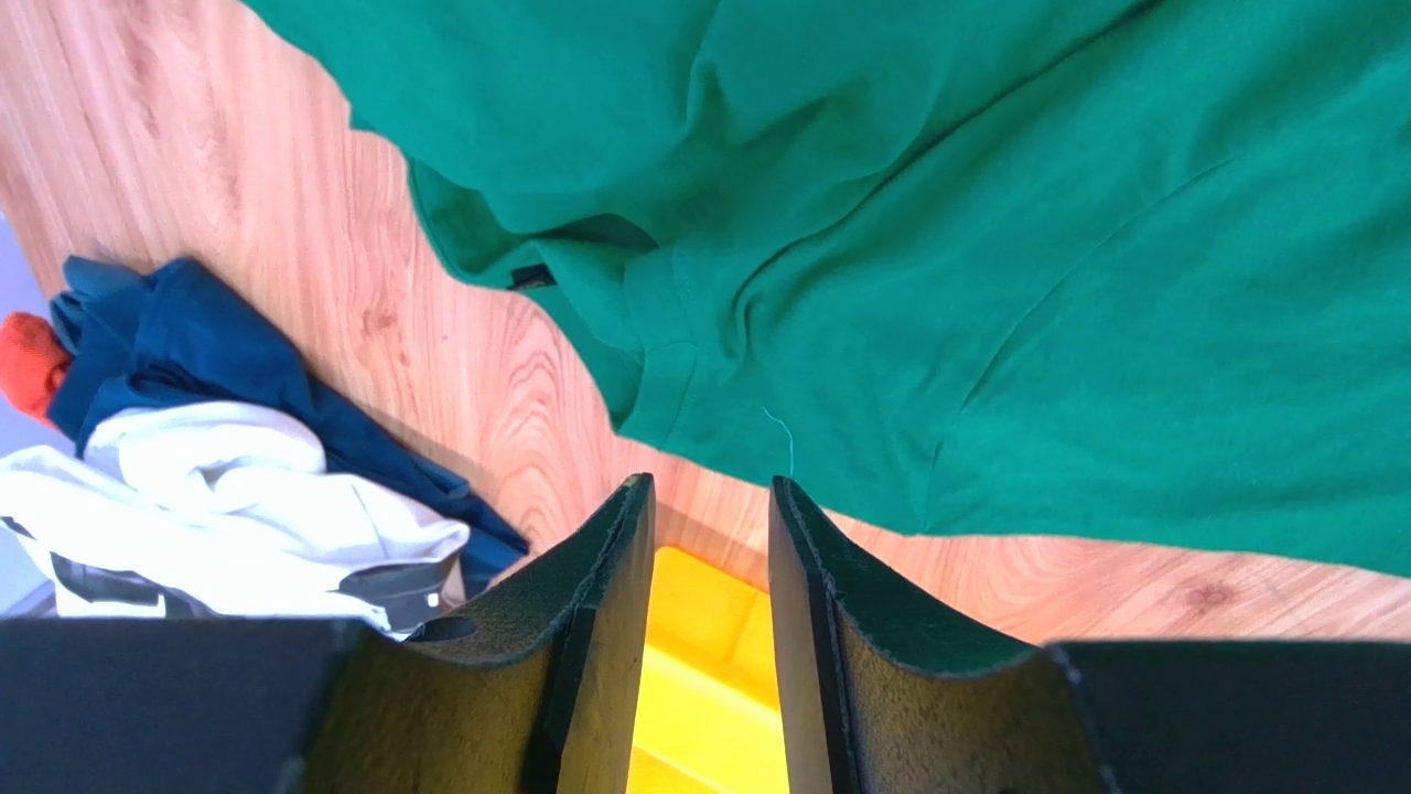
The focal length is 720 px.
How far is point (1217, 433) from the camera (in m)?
0.210
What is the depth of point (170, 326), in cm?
32.8
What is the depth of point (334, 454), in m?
0.352
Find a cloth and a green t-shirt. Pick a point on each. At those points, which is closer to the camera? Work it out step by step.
Cloth: pixel (36, 360), depth ~ 34.6 cm
Green t-shirt: pixel (992, 238), depth ~ 19.6 cm
Compare the depths: 19.6 < 34.6
Closer to the camera: green t-shirt
